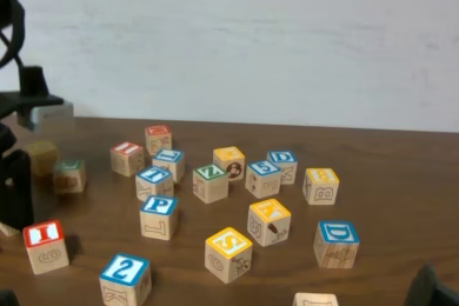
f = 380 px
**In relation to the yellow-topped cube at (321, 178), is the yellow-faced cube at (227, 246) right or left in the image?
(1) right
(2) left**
(2) left

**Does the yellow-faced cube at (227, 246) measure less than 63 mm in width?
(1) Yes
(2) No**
(1) Yes

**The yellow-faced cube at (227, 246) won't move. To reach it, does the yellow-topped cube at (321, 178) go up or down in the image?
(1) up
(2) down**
(2) down

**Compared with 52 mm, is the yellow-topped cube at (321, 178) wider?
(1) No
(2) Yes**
(1) No

